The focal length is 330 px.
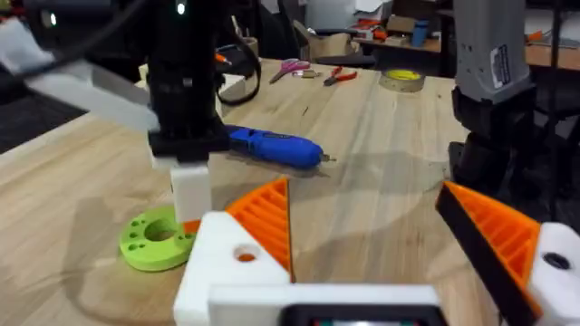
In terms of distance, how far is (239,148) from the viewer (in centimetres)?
53.3

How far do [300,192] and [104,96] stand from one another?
279 mm

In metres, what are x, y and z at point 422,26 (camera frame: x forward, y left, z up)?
(1.862, -0.763, 0.789)

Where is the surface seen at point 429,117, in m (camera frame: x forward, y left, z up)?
(0.674, -0.289, 0.101)

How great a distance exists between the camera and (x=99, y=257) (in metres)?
0.36

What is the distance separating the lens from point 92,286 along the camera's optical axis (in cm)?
33.0

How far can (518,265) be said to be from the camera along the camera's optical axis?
0.487 feet

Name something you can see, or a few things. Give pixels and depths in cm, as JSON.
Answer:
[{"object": "blue screwdriver", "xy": [273, 146], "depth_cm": 50.0}]

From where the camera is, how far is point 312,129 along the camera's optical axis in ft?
2.05

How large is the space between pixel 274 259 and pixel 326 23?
2182 mm

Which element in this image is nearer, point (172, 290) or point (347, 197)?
point (172, 290)

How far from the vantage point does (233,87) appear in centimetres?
68.6

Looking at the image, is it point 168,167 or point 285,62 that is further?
point 285,62

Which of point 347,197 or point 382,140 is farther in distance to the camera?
point 382,140

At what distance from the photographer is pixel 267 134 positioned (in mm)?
517

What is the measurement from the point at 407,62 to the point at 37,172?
191.8 cm

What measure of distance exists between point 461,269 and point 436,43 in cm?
188.0

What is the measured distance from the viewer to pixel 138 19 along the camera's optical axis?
222 mm
